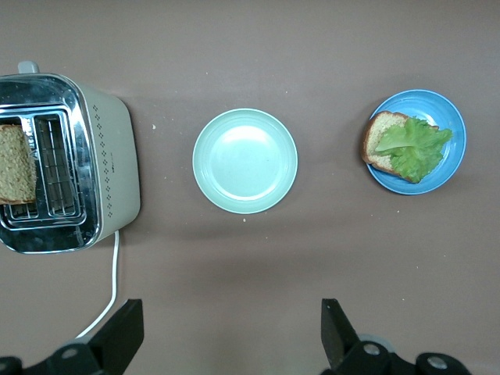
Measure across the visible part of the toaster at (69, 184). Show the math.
Physical size ≈ 23.8 cm
Opposite edges: (69, 79), (69, 251)
Size in pixels = 251 − 79 = 172 px
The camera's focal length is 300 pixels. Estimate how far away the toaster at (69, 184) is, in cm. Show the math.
Depth = focal length × physical size ÷ size in pixels = 300 × 23.8 ÷ 172 = 41.5 cm
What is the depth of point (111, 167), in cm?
46.2
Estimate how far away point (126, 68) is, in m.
0.565
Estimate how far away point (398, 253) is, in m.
0.623
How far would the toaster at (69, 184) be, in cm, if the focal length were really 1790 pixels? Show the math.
Depth = focal length × physical size ÷ size in pixels = 1790 × 23.8 ÷ 172 = 247.7 cm
